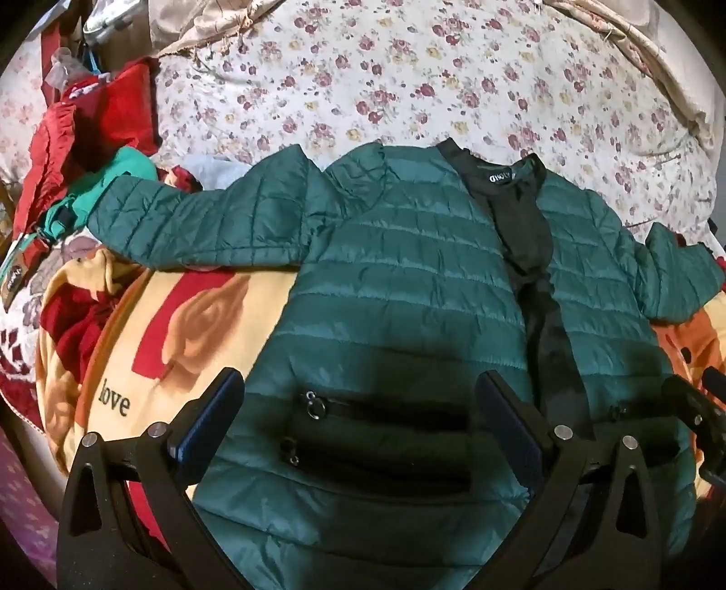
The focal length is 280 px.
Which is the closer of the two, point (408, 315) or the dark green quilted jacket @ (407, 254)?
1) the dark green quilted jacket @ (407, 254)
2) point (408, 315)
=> 2
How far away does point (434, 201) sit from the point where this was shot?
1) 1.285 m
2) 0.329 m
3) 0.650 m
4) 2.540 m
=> 2
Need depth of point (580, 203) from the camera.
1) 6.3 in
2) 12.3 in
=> 2
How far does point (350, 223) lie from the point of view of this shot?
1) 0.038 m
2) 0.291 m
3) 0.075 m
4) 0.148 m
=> 2
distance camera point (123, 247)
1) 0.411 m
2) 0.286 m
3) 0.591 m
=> 2
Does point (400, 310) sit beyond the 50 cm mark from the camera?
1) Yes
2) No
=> 2
